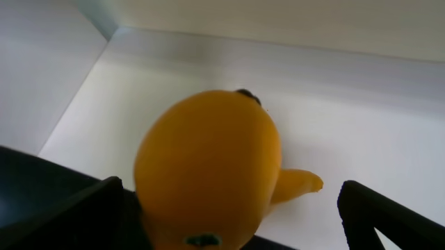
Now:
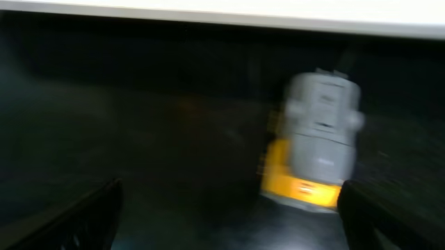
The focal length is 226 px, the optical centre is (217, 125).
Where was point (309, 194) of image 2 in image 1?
out of view
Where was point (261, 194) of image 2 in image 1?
out of view
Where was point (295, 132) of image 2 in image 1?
out of view
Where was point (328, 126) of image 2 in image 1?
out of view
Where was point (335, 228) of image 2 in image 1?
out of view
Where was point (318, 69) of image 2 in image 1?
out of view
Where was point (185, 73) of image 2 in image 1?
out of view
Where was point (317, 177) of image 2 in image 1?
out of view
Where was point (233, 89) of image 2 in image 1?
out of view
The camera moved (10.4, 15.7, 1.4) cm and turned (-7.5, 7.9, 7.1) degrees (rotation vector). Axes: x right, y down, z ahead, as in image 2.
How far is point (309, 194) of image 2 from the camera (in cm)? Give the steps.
Match in image 1: out of view, so can't triangulate
Depth ≈ 16.4 cm
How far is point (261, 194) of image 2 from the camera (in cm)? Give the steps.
Match in image 1: out of view, so can't triangulate
Depth ≈ 21.5 cm
